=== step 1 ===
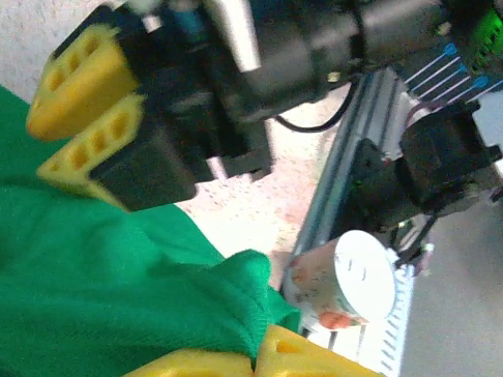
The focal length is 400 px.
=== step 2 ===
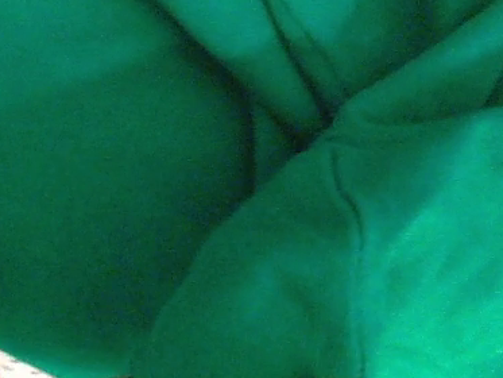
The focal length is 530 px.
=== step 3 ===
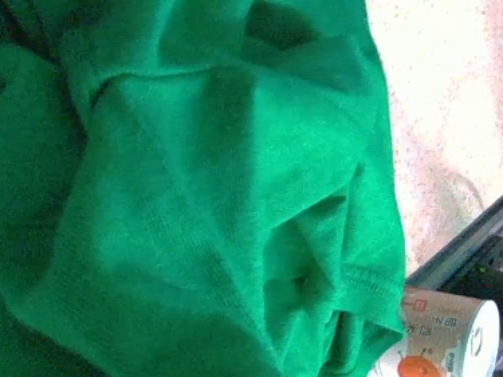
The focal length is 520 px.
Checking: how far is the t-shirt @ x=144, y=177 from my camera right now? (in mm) Somewhere near 110 millimeters.
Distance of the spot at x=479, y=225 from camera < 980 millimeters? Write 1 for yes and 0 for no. 1
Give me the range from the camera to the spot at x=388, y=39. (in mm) It's about 345 millimeters away.
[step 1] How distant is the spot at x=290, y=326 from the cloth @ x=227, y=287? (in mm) It's about 236 millimeters.
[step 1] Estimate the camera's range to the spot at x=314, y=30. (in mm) The spot at x=314, y=30 sits about 169 millimeters away.
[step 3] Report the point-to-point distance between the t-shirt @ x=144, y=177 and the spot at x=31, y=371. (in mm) ~52 millimeters
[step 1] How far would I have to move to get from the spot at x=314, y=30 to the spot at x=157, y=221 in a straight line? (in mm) That's roughly 171 millimeters.
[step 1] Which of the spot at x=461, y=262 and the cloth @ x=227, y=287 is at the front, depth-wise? The cloth @ x=227, y=287 is the nearer one.
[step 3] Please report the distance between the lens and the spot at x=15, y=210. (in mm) Its depth is about 124 millimeters.
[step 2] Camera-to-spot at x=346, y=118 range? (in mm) I'd say 139 millimeters.
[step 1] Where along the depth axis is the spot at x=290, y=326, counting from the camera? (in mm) It's roughly 302 millimeters from the lens.
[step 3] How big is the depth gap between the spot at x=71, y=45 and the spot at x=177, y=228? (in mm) The spot at x=71, y=45 is farther by 28 millimeters.
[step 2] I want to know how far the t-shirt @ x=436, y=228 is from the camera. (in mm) It's 129 millimeters away.
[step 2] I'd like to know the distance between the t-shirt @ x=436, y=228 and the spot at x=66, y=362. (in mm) Close to 106 millimeters.
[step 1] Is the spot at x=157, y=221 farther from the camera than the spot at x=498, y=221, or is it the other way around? The spot at x=498, y=221 is farther.
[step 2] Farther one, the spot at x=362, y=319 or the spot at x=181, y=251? It's the spot at x=181, y=251.
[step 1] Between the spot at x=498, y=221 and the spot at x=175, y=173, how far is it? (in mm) Approximately 658 millimeters.
